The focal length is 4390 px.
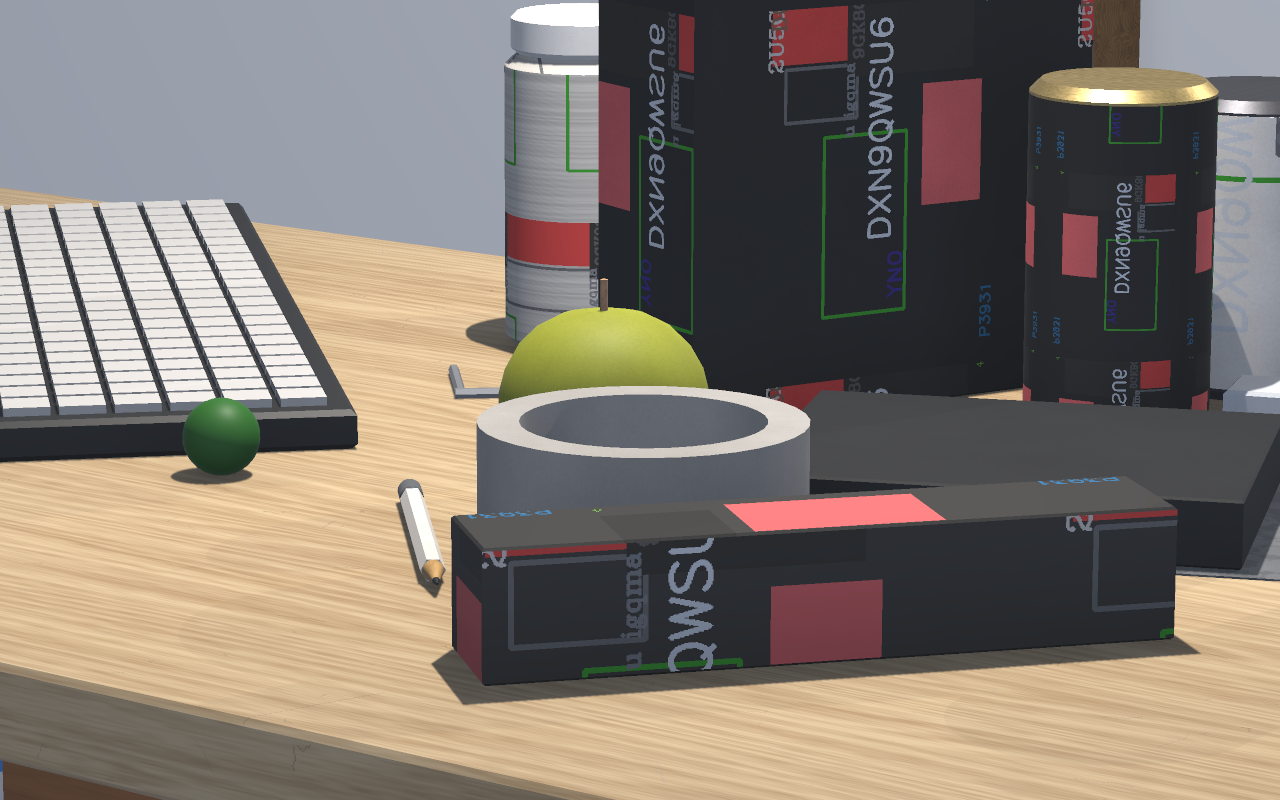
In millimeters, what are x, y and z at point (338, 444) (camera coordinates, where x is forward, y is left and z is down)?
(1515, 104, 15)

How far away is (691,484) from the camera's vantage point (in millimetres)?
1292

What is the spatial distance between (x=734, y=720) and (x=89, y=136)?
346.4cm

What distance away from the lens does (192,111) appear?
4546mm

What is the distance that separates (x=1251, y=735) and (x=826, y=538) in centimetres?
13.7

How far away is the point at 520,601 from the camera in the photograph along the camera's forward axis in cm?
122.3

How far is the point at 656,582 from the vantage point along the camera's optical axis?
1232 millimetres

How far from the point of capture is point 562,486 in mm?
1296

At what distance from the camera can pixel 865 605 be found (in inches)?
49.19

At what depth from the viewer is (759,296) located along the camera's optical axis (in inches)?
60.86

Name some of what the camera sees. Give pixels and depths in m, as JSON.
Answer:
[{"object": "ball", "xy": [221, 436], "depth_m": 1.463}, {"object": "box", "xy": [810, 579], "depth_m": 1.244}]

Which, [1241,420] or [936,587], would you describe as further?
[1241,420]

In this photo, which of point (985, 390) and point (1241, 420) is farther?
point (985, 390)

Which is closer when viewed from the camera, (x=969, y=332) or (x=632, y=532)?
(x=632, y=532)

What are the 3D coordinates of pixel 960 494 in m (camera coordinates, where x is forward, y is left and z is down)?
(1.282, -0.094, 0.028)

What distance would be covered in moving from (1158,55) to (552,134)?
8.720 feet

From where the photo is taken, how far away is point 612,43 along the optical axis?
5.116 feet

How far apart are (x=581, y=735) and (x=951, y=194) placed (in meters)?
0.45
